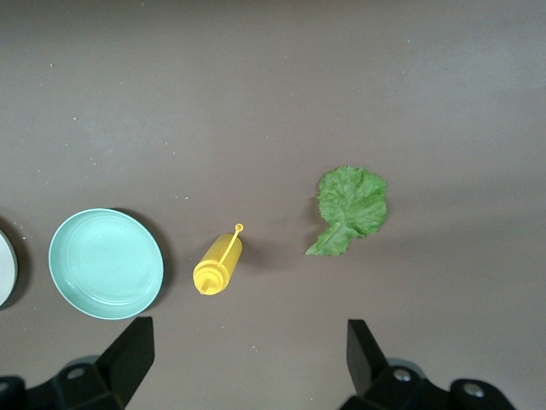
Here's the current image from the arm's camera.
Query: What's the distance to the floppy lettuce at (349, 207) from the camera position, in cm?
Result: 54.0 cm
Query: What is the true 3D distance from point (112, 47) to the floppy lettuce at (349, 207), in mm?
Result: 457 mm
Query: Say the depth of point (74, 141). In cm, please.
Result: 54.6 cm
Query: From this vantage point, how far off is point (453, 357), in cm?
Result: 58.8 cm
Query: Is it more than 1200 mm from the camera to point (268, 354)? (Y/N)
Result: N
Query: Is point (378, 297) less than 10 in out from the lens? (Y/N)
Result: N
